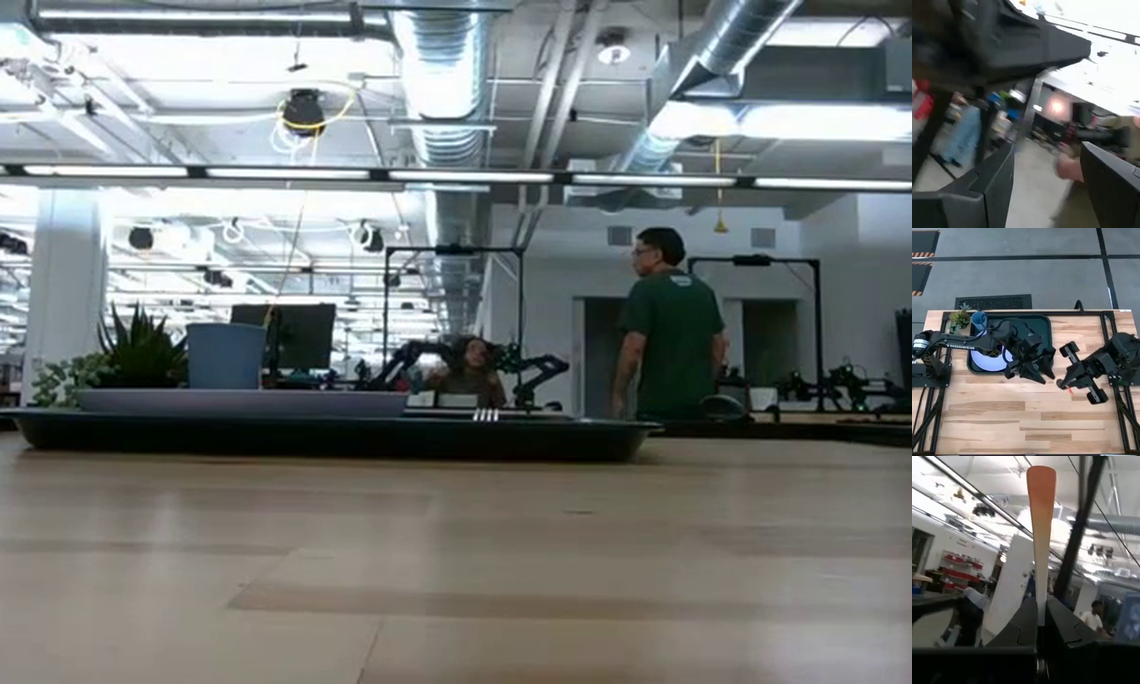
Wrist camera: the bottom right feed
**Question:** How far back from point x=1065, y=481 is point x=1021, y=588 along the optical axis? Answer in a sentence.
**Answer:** The camera's distance to point x=1021, y=588 is greater than its distance to point x=1065, y=481 by 1.52 metres.

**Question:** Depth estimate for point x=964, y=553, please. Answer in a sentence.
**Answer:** The distance from the camera to point x=964, y=553 is 6.29 metres.

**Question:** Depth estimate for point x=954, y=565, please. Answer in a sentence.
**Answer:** The estimated depth of point x=954, y=565 from the camera is 6.14 metres.

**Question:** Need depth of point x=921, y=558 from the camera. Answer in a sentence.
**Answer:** In this image, the depth of point x=921, y=558 is roughly 6.01 metres.

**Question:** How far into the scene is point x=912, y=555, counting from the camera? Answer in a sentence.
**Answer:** From the viewpoint of this photo, point x=912, y=555 is 5.95 metres away.

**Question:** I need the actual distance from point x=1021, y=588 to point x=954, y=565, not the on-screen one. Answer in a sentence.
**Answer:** The distance of point x=1021, y=588 from point x=954, y=565 is about 2.24 metres.

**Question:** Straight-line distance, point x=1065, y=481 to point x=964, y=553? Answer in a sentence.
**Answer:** From point x=1065, y=481 to point x=964, y=553 it is 3.70 metres.

